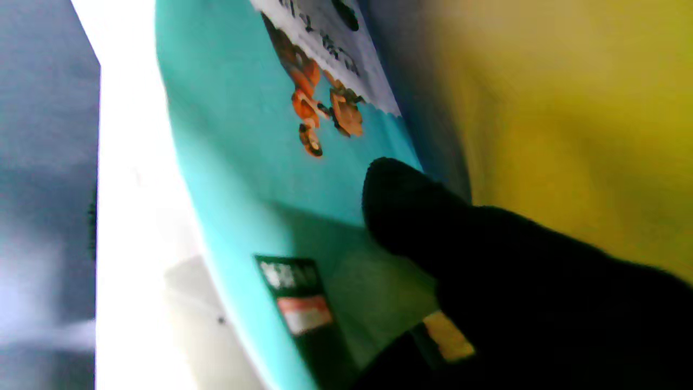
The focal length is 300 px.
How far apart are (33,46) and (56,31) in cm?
1.1

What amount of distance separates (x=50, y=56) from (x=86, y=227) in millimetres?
70

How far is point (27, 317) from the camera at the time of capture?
10.8 centimetres

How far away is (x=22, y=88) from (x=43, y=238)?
58mm

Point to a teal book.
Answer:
(243, 163)

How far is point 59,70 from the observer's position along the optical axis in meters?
0.118

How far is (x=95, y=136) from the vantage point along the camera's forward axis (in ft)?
0.413

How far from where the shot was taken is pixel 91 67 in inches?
5.00

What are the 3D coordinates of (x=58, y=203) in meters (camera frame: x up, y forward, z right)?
(-0.004, 0.116, -0.110)

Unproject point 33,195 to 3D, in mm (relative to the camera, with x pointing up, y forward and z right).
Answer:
(0, 111, -114)

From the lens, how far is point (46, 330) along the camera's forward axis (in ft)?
0.365

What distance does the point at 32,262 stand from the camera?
0.110 m

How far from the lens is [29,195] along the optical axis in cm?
11.0

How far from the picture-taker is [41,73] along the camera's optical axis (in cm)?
11.4
